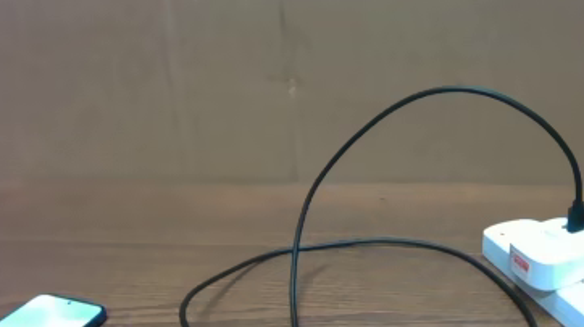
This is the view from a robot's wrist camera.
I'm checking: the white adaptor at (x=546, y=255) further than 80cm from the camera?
no
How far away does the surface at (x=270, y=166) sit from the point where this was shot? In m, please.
around 0.663m
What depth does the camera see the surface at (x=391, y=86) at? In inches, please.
around 23.3in
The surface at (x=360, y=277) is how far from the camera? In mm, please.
around 444mm
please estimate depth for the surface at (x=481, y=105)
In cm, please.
around 57.1cm
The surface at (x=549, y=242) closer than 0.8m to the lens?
yes
